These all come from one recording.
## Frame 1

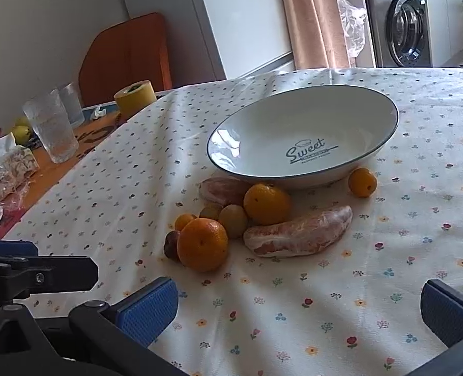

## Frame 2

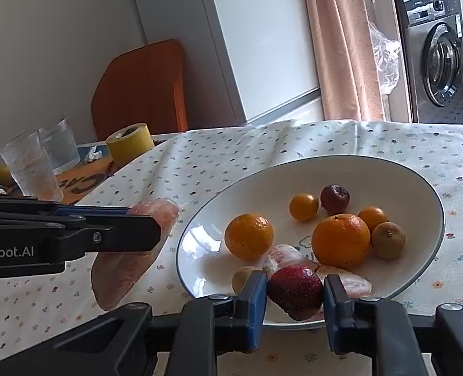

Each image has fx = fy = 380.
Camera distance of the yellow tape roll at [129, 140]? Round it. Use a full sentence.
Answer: The z-distance from the camera to the yellow tape roll at [129, 140] is 62 cm.
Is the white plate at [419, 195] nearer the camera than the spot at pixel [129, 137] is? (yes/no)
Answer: yes
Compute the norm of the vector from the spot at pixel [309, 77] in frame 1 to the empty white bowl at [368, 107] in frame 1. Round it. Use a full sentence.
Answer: As the crow flies, the spot at pixel [309, 77] in frame 1 to the empty white bowl at [368, 107] in frame 1 is 23 cm.
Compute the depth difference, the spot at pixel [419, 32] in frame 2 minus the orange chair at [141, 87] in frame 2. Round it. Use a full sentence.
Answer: The camera's distance to the spot at pixel [419, 32] in frame 2 is greater than its distance to the orange chair at [141, 87] in frame 2 by 20 cm.
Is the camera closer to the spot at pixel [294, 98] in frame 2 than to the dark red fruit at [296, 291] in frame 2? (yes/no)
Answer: no
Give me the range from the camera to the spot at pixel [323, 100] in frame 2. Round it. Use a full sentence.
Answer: The image puts the spot at pixel [323, 100] in frame 2 at a depth of 125 cm.
